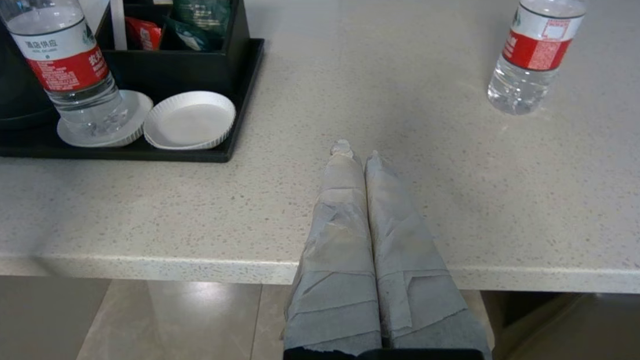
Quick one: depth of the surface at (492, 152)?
Maybe 404 millimeters.
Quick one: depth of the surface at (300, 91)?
Maybe 482 millimeters.
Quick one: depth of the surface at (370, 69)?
Maybe 514 millimeters.
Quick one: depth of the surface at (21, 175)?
Maybe 393 millimeters.
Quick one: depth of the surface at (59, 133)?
Maybe 412 millimeters.
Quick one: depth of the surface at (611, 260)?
Maybe 309 millimeters.
